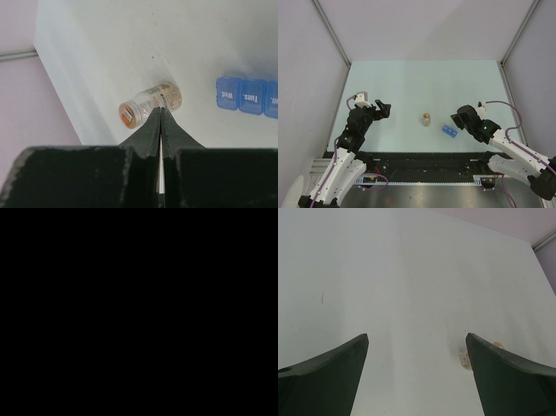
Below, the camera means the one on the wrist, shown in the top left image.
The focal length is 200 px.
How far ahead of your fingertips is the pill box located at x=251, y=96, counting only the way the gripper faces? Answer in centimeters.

5.2 centimeters

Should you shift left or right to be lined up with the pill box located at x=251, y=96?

Right

